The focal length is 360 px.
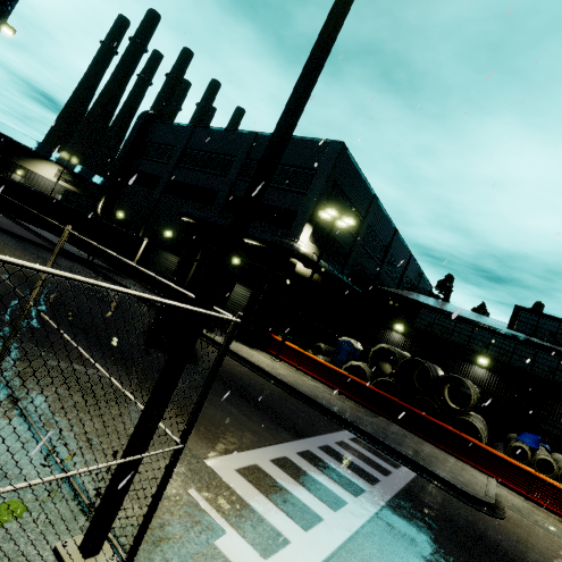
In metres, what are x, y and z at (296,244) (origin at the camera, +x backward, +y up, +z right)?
(-22.91, 2.38, 1.04)

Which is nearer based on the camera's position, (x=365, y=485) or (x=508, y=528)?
(x=365, y=485)

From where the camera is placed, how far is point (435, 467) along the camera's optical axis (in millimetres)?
14167

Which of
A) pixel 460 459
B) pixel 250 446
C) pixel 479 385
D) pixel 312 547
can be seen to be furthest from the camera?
pixel 479 385

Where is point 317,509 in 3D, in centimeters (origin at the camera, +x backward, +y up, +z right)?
(-789, -470, 77)

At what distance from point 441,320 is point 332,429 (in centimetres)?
1706

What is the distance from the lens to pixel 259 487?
771cm

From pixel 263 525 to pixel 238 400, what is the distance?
6.12 metres

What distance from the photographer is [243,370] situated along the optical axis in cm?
1705

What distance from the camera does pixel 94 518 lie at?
14.1ft

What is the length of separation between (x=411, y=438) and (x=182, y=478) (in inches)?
535

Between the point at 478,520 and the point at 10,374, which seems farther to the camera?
the point at 478,520

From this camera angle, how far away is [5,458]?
17.2 ft

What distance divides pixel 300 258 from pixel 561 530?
54.5ft

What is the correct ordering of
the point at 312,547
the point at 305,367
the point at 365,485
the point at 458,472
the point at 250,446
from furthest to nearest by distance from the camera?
the point at 305,367
the point at 458,472
the point at 365,485
the point at 250,446
the point at 312,547

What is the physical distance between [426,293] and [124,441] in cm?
5572

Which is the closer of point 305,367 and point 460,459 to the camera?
point 460,459

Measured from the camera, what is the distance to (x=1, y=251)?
63.8ft

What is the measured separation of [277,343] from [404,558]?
53.7 feet

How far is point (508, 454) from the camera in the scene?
18976 mm

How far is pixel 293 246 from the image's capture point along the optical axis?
22751 millimetres

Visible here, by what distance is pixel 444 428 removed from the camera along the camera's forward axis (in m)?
17.8

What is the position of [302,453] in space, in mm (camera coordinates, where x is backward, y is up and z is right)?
(-10480, -4761, 618)
